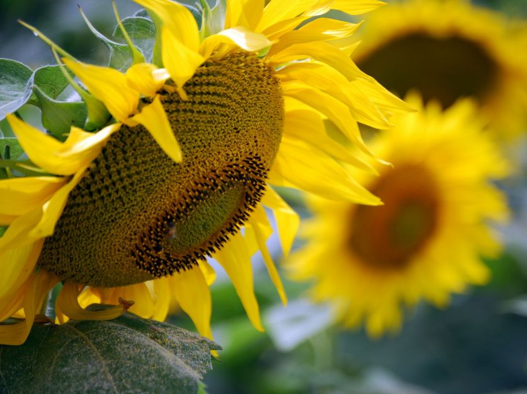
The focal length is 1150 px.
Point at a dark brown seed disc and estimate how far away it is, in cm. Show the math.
Pixel: (168, 193)
Edge pixels: (62, 278), (277, 82)
Apparent size = √((277 − 62)² + (278 − 82)²) = 291 px
True size ≈ 16.9 cm
Depth = focal length × true size / apparent size = 1150 × 16.9 / 291 = 66.8 cm
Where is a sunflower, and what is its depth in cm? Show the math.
Pixel: (409, 222)
Edge pixels: (335, 309), (481, 120)
Apparent size = √((481 − 335)² + (309 − 120)²) = 239 px
True size ≈ 27.4 cm
Depth = focal length × true size / apparent size = 1150 × 27.4 / 239 = 131.8 cm
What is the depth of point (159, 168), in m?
0.646
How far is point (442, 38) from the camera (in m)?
1.665
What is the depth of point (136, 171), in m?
0.646
